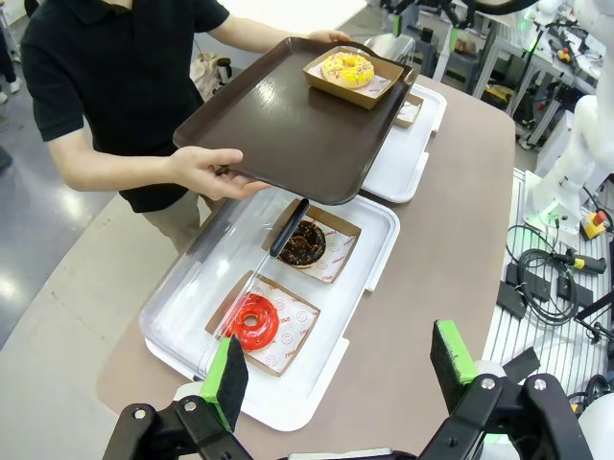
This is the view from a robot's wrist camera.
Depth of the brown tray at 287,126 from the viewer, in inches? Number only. 23.4
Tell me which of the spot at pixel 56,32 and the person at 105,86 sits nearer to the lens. spot at pixel 56,32
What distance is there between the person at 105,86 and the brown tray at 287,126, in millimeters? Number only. 350
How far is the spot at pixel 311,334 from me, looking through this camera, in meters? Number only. 0.579
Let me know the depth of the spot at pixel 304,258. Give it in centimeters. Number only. 65.1
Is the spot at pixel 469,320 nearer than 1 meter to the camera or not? yes
